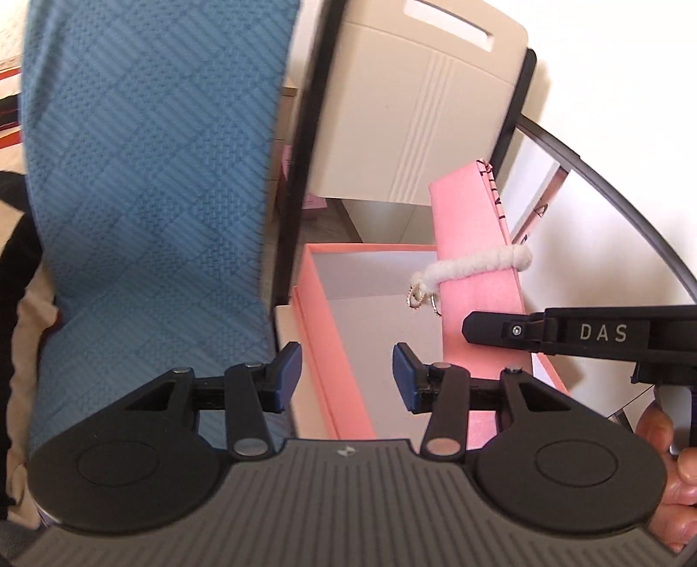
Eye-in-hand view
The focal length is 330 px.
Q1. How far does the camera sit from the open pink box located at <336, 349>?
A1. 0.346 meters.

